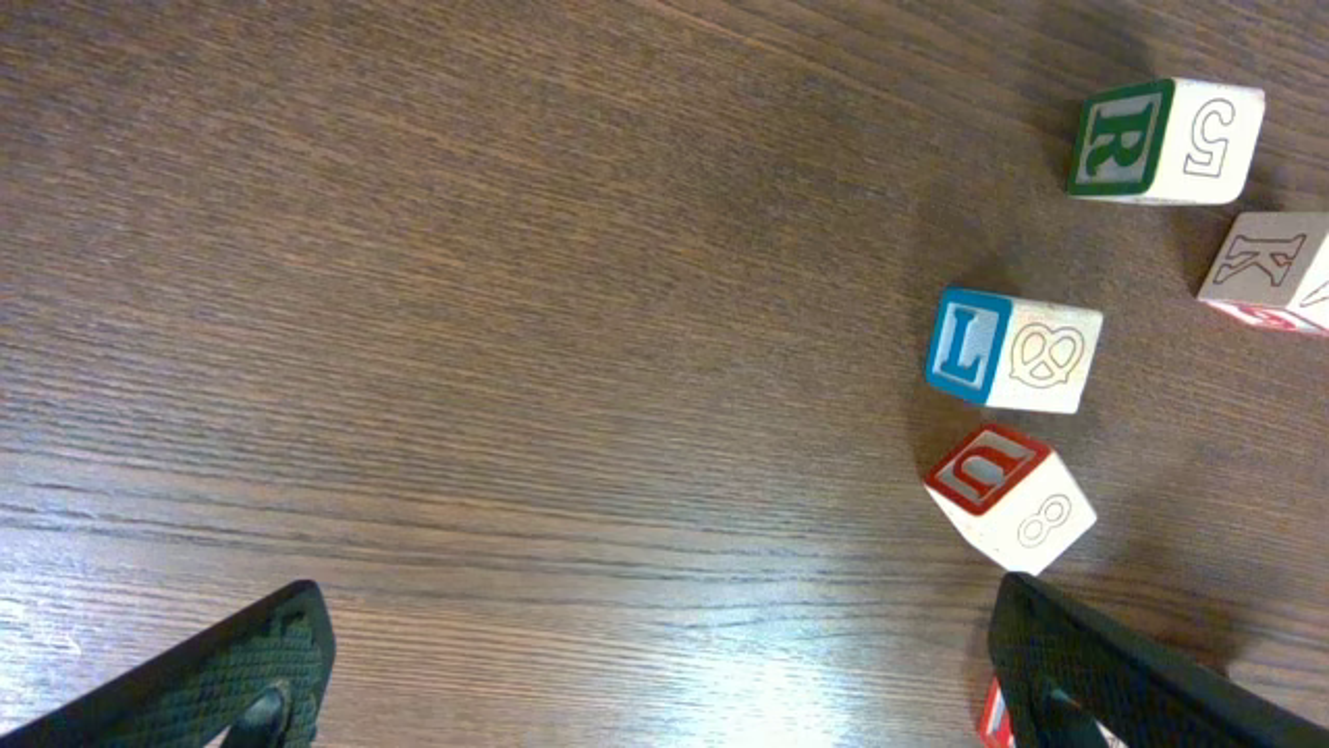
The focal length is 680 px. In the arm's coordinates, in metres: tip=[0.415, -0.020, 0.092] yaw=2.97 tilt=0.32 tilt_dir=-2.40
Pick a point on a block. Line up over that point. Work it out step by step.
Block: pixel (1170, 131)
Going straight down, the gripper lands at: (591, 424)
Error right in the image ≈ 0.149 m
Error up in the image ≈ 0.082 m
Image right, in the arm's axes = (cos(yaw), sin(yaw)) = (cos(2.97), sin(2.97)) = (-0.985, 0.171)
Image up, in the arm's axes = (-sin(yaw), cos(yaw)) = (-0.171, -0.985)
Move = error right × image right + error up × image up = 0.149 × (-0.985, 0.171) + 0.082 × (-0.171, -0.985) = (-0.161, -0.055) m
New position = tip + move = (0.415, -0.020) + (-0.161, -0.055) = (0.254, -0.075) m
Length of the move = √((-0.161)² + (-0.055)²) = 0.170 m
Lined up before the move (within 0.02 m)? 0.170 ≥ 0.02, so no
